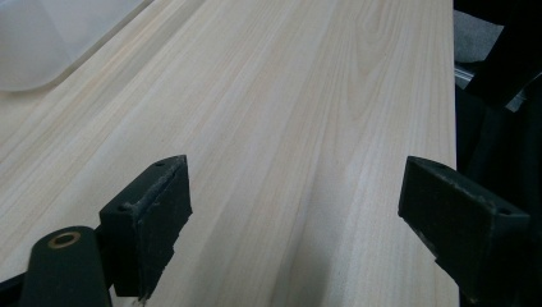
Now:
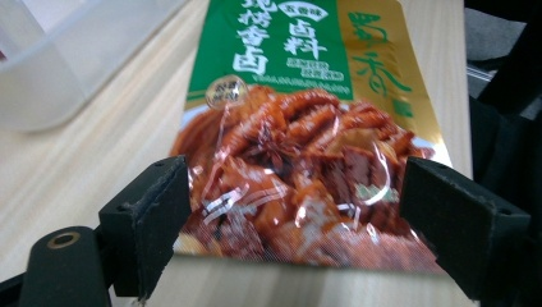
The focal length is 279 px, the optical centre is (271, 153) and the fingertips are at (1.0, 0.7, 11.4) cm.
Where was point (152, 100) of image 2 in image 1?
[141, 69]
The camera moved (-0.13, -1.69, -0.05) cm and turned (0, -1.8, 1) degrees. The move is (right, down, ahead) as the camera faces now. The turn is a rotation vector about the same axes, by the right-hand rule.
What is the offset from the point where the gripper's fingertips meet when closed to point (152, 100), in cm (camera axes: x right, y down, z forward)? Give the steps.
In image 1: (141, 69)
Lens distortion: small
Without the rotation = (141, 69) rotated by (0, 1.8, -1) degrees = (150, 72)
Parallax in y = 72 − 100 = -28 px
Pixels from centre = 72 − 153 = -81 px
Depth = (focal length × move down − pixels from centre × move ahead) / parallax = (279 × (-1.69) − (-81) × (-0.05)) / (-28) = (-471.51 − 4.05) / (-28) = -475.56 / (-28) = 17.0 cm
Right of the camera = (x − centre x) × depth / focal length = (152 − 271) × 17.0 / 279 = -7.3 cm
Down from the camera = (y − centre y) × depth / focal length = (100 − 153) × 17.0 / 279 = -3.2 cm
Offset = (right, down, depth) − fingertips = (-7.3, -3.2, 17.0) − (1.0, 0.7, 11.4) = (-8.3, -3.9, 5.6) cm
Between the fingers? no
